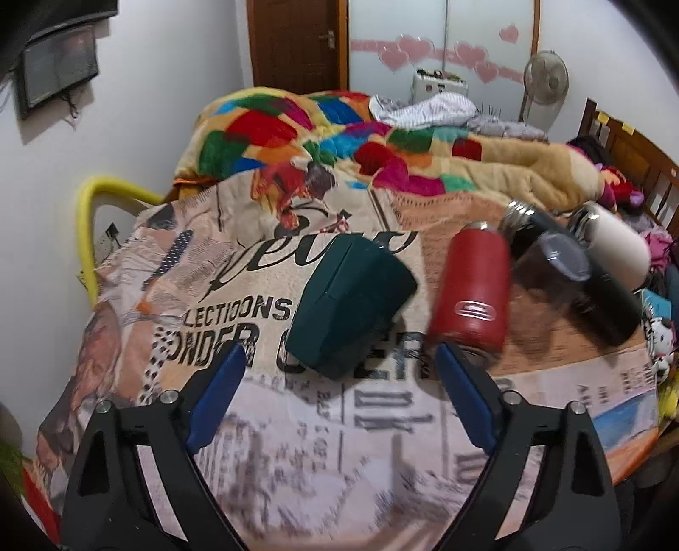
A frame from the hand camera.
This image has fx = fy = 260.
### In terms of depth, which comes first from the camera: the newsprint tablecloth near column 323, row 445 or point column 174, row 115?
the newsprint tablecloth near column 323, row 445

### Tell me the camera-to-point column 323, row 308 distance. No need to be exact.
about 0.16 meters

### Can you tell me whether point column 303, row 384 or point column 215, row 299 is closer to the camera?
point column 303, row 384

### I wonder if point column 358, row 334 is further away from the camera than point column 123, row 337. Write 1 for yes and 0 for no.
0

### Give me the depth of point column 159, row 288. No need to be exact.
about 0.31 meters

